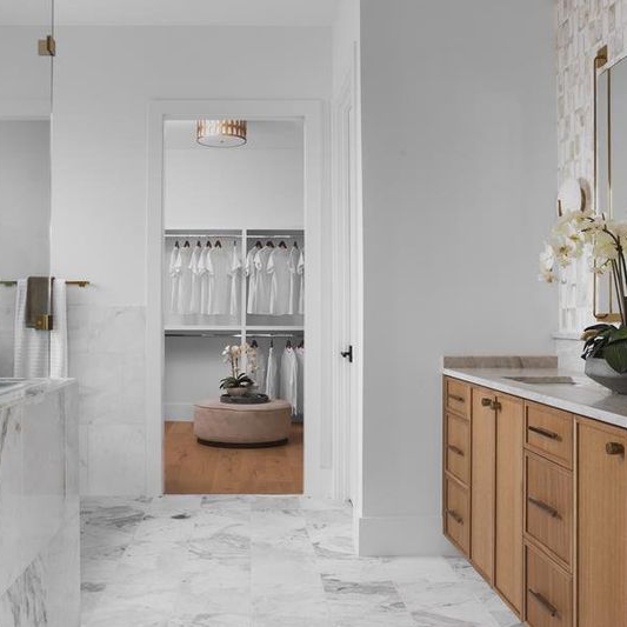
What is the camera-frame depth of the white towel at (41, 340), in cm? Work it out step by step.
Opposite edges: (43, 278), (42, 378)
Real size parallel to the image plane ≈ 30.7 cm
Size in the image = √((43 − 42)² + (378 − 278)²) = 100 px
Focal length ≈ 740 px
Distance from the camera = focal length × real size / size in the image = 740 × 30.7 / 100 = 227.2 cm
